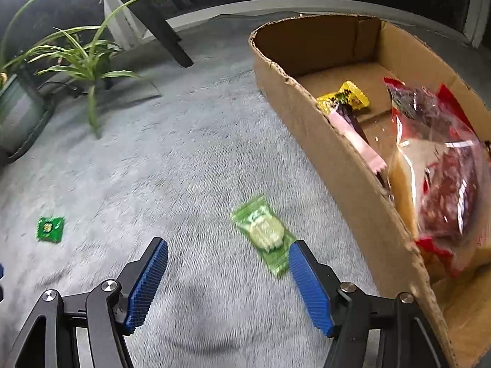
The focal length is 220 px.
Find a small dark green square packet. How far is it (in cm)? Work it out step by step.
Location: (256, 220)
Edges: (253, 246), (283, 224)
Apparent size = √((283 - 253)² + (246 - 224)²) = 37 px
Real size ≈ 2.3 cm
Depth = focal length · real size / apparent size = 220 · 2.3 / 37 = 13.7 cm
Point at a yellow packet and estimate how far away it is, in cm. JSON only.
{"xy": [349, 94], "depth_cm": 14.7}
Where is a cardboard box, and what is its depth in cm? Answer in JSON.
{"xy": [305, 58], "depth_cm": 17.2}
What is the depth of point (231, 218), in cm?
14.3
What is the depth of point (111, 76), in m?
0.196
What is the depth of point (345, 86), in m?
0.152
